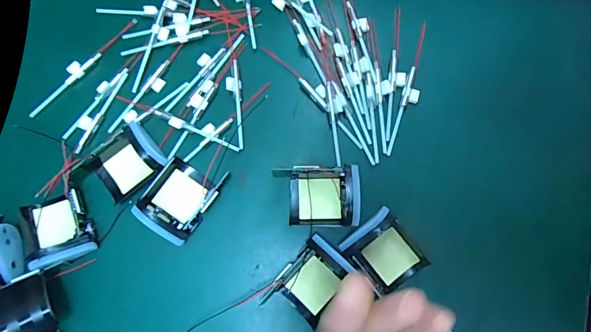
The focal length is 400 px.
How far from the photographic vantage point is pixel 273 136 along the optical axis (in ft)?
0.832

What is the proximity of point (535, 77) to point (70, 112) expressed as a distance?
0.994 ft

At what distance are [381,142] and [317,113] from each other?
1.73 inches

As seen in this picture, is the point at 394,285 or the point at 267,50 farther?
the point at 267,50

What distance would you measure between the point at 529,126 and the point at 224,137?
18.9 centimetres

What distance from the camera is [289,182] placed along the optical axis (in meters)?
0.248

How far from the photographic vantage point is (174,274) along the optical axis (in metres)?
0.244

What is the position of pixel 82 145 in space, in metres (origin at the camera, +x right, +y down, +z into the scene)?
(-0.136, -0.013, 0.255)

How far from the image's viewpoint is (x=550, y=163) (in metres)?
0.242

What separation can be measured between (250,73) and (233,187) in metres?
0.076

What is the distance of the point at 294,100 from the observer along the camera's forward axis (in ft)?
0.840

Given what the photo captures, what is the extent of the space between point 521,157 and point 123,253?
0.252 m

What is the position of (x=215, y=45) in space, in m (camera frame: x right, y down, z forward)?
(-0.053, -0.080, 0.262)

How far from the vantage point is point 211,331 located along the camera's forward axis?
0.765 ft

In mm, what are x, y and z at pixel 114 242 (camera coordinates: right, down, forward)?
(-112, 47, 247)

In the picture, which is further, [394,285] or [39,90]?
[39,90]

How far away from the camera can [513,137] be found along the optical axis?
9.64 inches

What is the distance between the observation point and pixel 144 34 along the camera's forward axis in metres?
0.265

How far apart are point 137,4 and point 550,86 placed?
27.5cm

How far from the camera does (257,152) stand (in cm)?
25.2
